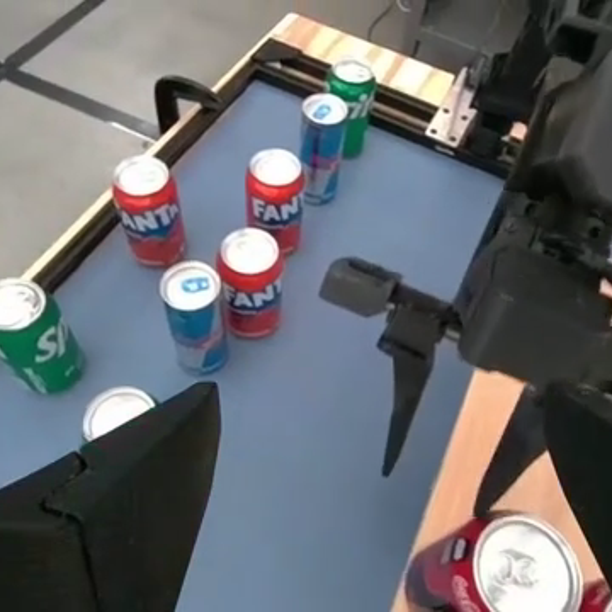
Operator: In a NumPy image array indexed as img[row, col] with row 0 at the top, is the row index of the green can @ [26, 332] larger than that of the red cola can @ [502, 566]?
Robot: no
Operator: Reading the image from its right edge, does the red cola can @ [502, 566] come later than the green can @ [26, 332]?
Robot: no
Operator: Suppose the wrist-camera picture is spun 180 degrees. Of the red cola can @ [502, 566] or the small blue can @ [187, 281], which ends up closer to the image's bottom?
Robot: the small blue can
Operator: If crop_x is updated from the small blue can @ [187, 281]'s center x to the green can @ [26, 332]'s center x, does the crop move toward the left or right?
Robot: left
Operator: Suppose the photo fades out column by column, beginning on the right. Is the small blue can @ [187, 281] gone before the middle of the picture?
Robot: no
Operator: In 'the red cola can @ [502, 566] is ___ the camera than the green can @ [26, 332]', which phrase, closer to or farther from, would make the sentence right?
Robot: closer to
